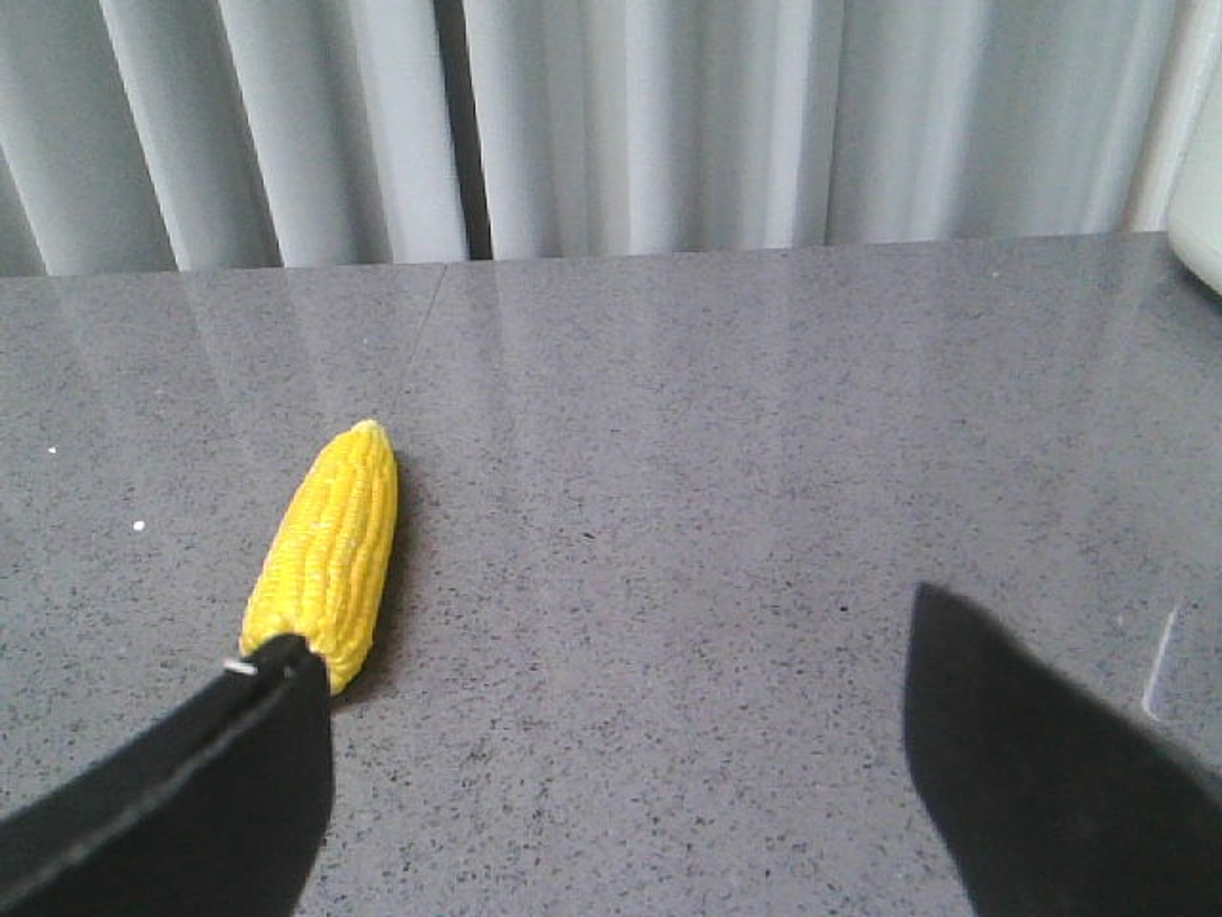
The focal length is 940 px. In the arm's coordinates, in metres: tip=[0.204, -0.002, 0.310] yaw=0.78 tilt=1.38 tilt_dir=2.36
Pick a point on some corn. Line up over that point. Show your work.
Corn: at (325, 568)
Going straight down, the gripper lands: below the image
Error right in the image ~ -0.128 m
Error up in the image ~ 0.214 m
Image right, in the arm's axes = (cos(yaw), sin(yaw)) = (cos(0.78), sin(0.78)) = (0.711, 0.703)
Image up, in the arm's axes = (-sin(yaw), cos(yaw)) = (-0.703, 0.711)
Move = error right * image right + error up * image up = -0.128 * (0.711, 0.703) + 0.214 * (-0.703, 0.711) = (-0.241, 0.062) m
Target = tip + move = (0.204, -0.002) + (-0.241, 0.062) = (-0.037, 0.060) m
Distance to move = sqrt((-0.241)**2 + 0.062**2) = 0.249 m
Lined up before the move (within 0.02 m)? 0.249 >= 0.02, so no
